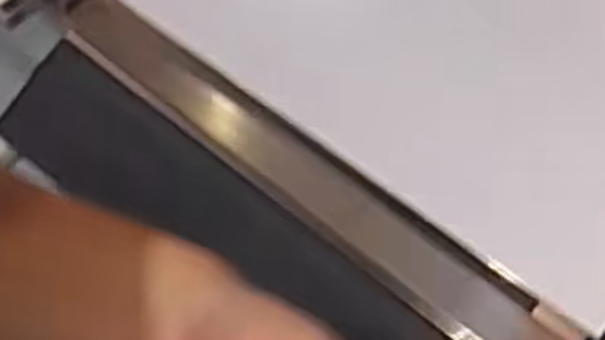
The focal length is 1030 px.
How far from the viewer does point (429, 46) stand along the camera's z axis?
139.7cm

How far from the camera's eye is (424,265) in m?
0.867

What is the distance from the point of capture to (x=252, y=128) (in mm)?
948

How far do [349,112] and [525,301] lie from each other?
30.76 inches

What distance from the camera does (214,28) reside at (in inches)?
64.60

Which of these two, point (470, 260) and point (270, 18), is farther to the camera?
point (270, 18)

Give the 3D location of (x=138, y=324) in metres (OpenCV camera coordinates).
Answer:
(-0.069, 0.065, 0.433)

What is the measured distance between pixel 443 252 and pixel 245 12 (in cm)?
85.2

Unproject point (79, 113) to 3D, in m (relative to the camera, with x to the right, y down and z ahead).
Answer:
(-0.211, -0.053, 0.998)

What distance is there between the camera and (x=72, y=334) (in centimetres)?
44.4

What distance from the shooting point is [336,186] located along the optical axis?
909 mm

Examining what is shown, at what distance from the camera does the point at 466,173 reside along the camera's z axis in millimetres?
1446

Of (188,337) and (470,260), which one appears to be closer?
(188,337)

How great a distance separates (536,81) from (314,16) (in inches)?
15.70

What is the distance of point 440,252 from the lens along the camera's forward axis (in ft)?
2.835

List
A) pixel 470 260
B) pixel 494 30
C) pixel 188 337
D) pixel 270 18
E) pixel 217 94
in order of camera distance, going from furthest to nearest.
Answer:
pixel 270 18, pixel 494 30, pixel 217 94, pixel 470 260, pixel 188 337

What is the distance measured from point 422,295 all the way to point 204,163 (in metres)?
0.237

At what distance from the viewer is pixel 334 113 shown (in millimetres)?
1587

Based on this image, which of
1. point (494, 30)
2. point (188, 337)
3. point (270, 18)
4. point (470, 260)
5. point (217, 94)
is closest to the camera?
point (188, 337)

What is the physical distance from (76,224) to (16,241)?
2.6 centimetres

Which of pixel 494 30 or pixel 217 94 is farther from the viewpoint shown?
pixel 494 30

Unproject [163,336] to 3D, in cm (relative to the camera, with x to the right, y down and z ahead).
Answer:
(-5.8, 6.9, 42.8)

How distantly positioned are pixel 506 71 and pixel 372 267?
0.525 meters
